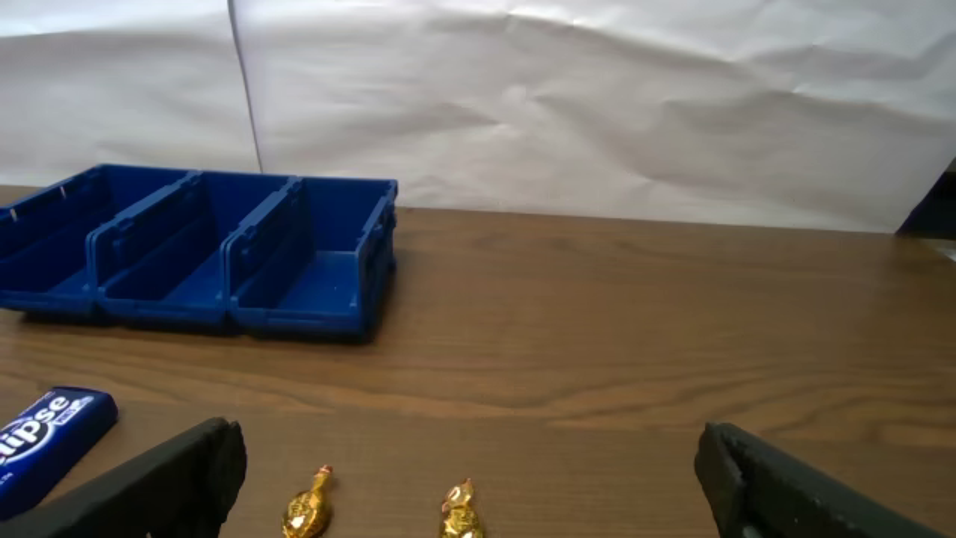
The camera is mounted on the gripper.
**Question:** In the wrist view, how should the gripper be shifted to sit in line with the blue pack at column 44, row 434 (inches)?
**Answer:** 9.3 to the left, then 5.0 down

**Question:** What's the depth of the blue pack at column 44, row 434 in this frame (inches)? Digits only.
**Answer:** 10.4

